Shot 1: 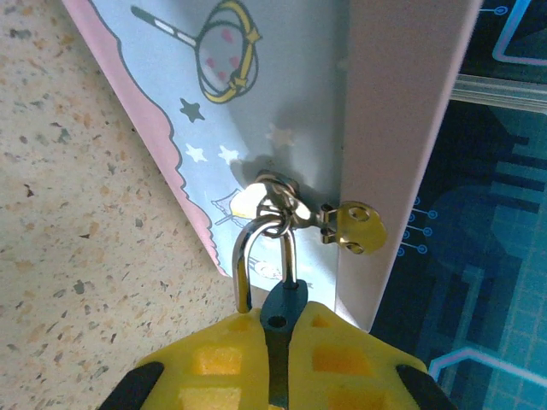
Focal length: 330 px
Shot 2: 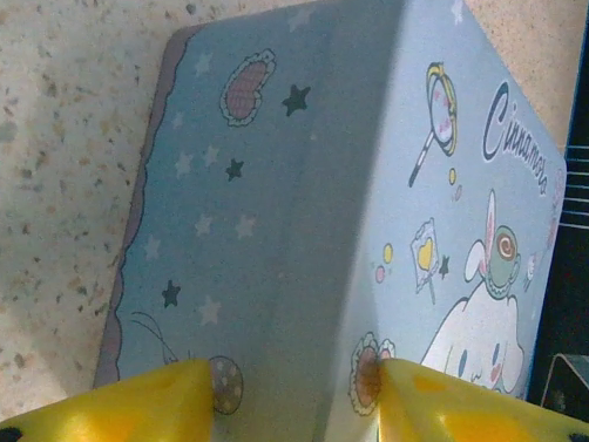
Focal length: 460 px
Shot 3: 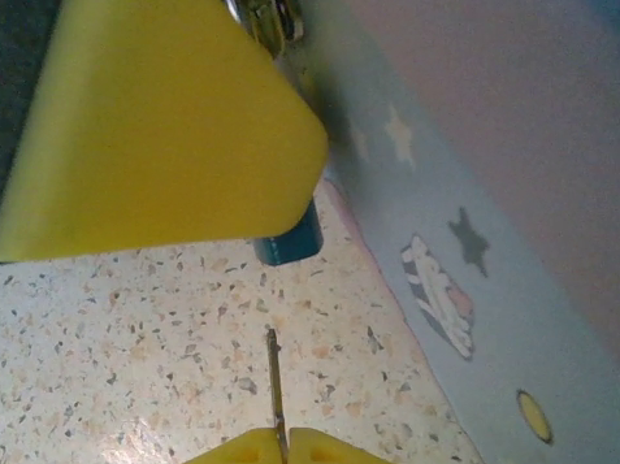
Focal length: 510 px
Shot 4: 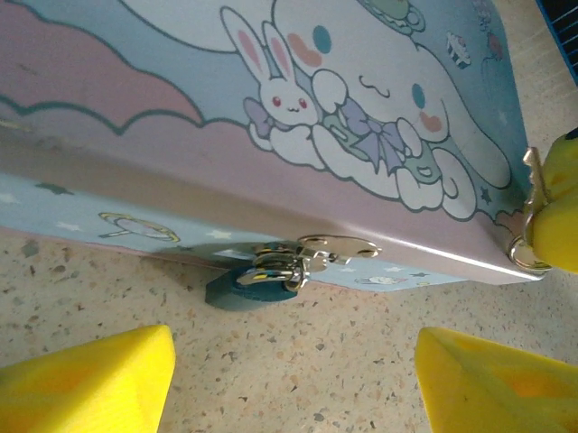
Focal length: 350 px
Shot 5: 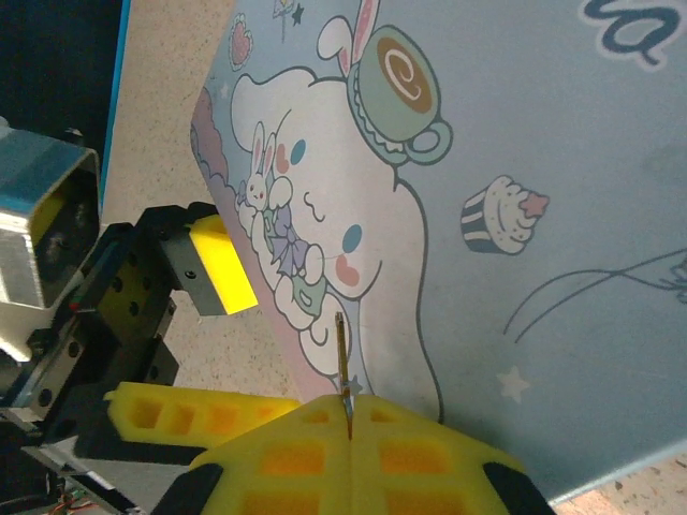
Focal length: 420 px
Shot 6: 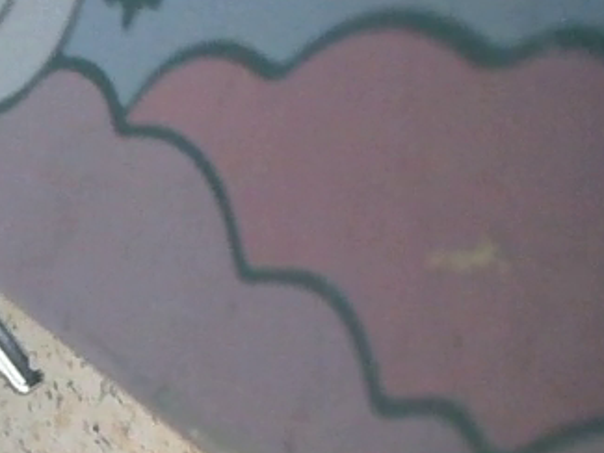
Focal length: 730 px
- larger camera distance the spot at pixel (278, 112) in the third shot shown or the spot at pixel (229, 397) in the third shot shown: the spot at pixel (229, 397) in the third shot shown
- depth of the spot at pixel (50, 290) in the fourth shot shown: 4.1 inches
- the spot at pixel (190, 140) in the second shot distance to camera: 4.3 inches
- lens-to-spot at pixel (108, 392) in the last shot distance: 6.2 inches
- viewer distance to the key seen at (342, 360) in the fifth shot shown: 4.1 inches
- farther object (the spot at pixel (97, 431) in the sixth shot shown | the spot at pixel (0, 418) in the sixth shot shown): the spot at pixel (0, 418) in the sixth shot shown
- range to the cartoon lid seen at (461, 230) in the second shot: 4.3 inches
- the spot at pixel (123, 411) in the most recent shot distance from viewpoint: 6.1 inches
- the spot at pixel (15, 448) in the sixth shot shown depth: 7.0 inches
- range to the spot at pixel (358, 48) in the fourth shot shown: 3.6 inches
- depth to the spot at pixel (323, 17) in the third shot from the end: 3.4 inches
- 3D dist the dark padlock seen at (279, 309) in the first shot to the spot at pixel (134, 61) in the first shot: 2.6 inches
